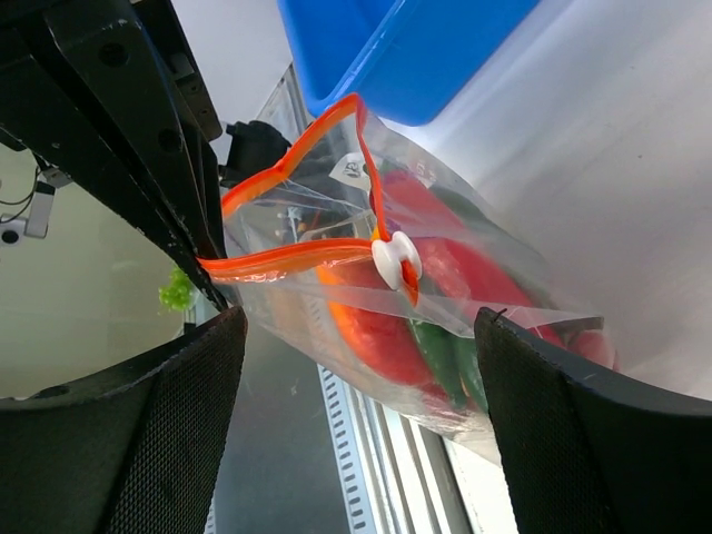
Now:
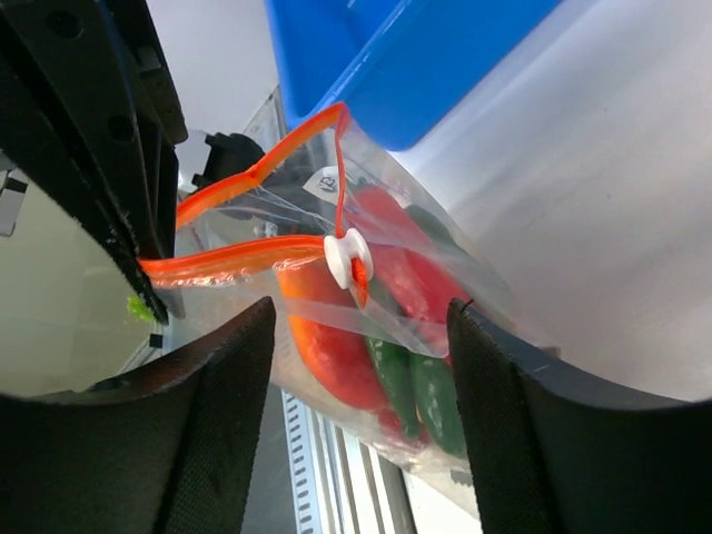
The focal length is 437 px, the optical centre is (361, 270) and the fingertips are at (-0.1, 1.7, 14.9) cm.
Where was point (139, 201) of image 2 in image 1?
[192, 206]
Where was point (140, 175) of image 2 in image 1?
[191, 181]
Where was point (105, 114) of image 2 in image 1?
[154, 129]
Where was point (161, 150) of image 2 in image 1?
[202, 152]
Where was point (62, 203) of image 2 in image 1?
[125, 215]
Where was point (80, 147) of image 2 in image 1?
[135, 162]
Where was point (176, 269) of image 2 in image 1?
[233, 268]
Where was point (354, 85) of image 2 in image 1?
[366, 72]
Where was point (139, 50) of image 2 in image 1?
[172, 58]
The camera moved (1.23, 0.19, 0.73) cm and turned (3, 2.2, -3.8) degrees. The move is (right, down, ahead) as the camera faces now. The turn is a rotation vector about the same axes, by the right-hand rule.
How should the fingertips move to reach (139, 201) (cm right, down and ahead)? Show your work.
In image 1: (192, 206)
Lens distortion: small
Corrected for the turn = (192, 206) rotated by (-3, -2.2, 3.8) degrees = (178, 217)
Parallax in x = 178 - 139 = 39 px
Pixels from centre = 178 - 361 = -183 px
Depth = (focal length × move right - pixels from centre × move ahead) / parallax = (437 × 1.23 - (-183) × 0.73) / 39 = (537.51 - (-133.59)) / 39 = 671.1 / 39 = 17.2 cm
Right of the camera = (x - centre x) × depth / focal length = (139 - 361) × 17.2 / 437 = -8.7 cm
Down from the camera = (y - centre y) × depth / focal length = (201 - 270) × 17.2 / 437 = -2.7 cm
From the fingertips = (right, down, depth) - fingertips = (-8.7, -2.7, 17.2) - (-0.1, 1.7, 14.9) = (-8.6, -4.4, 2.3) cm
Between the fingers? no
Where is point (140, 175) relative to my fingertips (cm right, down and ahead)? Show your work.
In image 1: (191, 181)
Lens distortion: small
Corrected for the turn = (191, 181) rotated by (-3, -2.2, 3.8) degrees = (179, 192)
Parallax in x = 179 - 140 = 39 px
Pixels from centre = 179 - 361 = -182 px
Depth = (focal length × move right - pixels from centre × move ahead) / parallax = (437 × 1.23 - (-182) × 0.73) / 39 = (537.51 - (-132.86)) / 39 = 670.37 / 39 = 17.2 cm
Right of the camera = (x - centre x) × depth / focal length = (140 - 361) × 17.2 / 437 = -8.7 cm
Down from the camera = (y - centre y) × depth / focal length = (175 - 270) × 17.2 / 437 = -3.7 cm
From the fingertips = (right, down, depth) - fingertips = (-8.7, -3.7, 17.2) - (-0.1, 1.7, 14.9) = (-8.6, -5.4, 2.3) cm
Between the fingers? no
